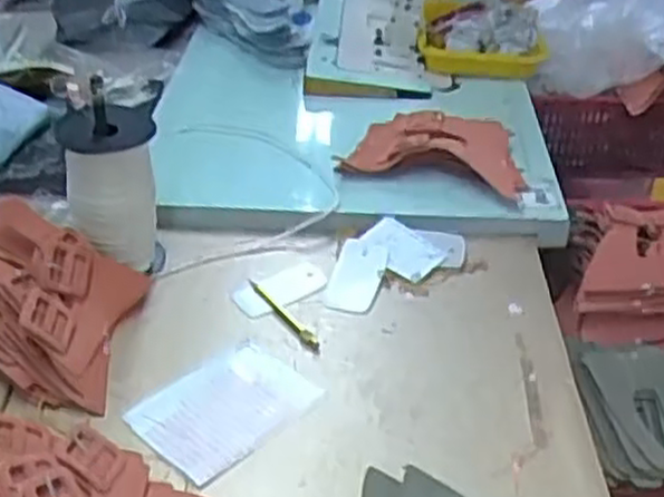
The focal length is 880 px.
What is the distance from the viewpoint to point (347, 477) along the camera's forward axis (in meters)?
0.73

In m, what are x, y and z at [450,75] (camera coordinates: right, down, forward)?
(0.174, -0.255, 1.300)

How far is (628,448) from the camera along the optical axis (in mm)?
933

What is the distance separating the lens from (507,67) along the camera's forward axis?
51.71 inches

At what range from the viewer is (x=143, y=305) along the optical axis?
906 millimetres

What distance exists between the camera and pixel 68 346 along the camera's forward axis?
2.601 ft

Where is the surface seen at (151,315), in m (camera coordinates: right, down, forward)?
(-0.185, 0.069, 0.903)

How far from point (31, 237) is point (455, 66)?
2.358ft

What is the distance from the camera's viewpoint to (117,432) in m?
0.76

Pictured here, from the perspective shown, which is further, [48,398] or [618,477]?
[618,477]

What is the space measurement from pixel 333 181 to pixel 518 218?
0.22m

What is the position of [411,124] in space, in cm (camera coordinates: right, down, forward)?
(9.9, -15.5, 110.1)

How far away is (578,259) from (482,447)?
51.1 cm

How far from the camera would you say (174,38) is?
4.836ft

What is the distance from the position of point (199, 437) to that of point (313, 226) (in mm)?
315

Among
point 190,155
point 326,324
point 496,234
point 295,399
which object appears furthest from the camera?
point 190,155

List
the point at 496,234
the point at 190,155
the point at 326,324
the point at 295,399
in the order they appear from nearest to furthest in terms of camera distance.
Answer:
1. the point at 295,399
2. the point at 326,324
3. the point at 496,234
4. the point at 190,155

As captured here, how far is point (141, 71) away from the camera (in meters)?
1.35

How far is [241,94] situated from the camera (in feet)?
4.10

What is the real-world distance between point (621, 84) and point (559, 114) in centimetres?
12.7

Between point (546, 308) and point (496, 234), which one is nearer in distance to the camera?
point (546, 308)

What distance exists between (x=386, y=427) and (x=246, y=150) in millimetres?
489
